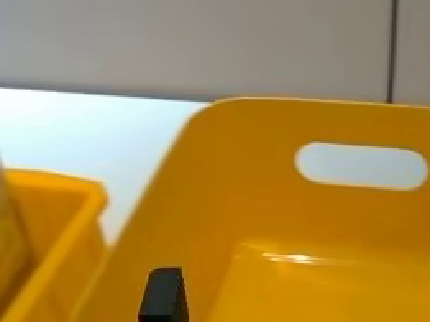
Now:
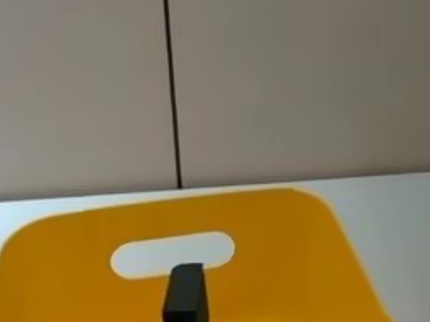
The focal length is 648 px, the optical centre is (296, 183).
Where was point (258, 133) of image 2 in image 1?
out of view
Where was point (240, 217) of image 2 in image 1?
out of view
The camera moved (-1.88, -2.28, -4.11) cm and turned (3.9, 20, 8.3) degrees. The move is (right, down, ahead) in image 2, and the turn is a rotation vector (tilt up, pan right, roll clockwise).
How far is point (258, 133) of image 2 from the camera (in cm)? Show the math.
Same point in image 1: out of view, so can't triangulate
Depth by eye ≈ 61.6 cm
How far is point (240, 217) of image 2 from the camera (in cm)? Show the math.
Same point in image 1: out of view, so can't triangulate
Depth by eye ≈ 43.4 cm
